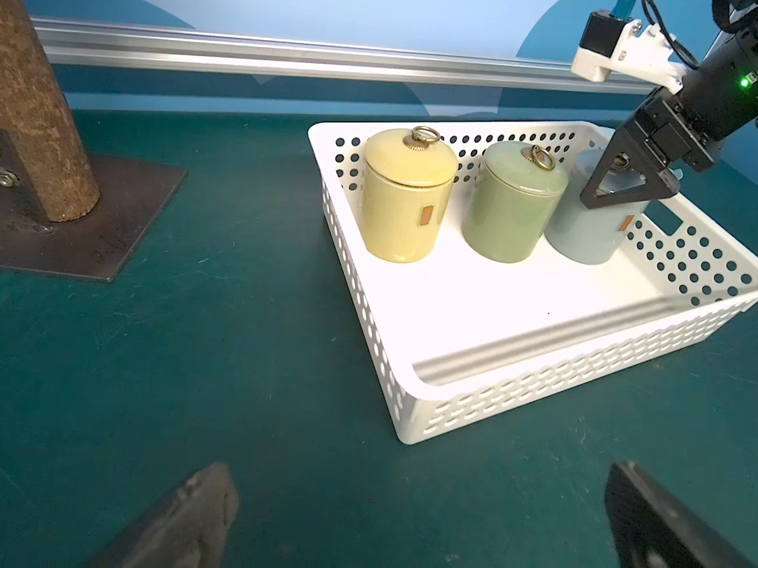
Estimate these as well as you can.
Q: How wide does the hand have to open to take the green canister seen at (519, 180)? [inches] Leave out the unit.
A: 2.8
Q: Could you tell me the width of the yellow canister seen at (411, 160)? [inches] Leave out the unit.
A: 2.8
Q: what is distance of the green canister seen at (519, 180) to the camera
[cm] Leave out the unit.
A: 32.4
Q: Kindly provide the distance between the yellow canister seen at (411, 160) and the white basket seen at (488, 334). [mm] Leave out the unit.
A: 143
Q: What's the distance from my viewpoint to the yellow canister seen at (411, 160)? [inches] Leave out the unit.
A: 11.9
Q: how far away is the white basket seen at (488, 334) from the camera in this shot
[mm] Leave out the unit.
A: 314
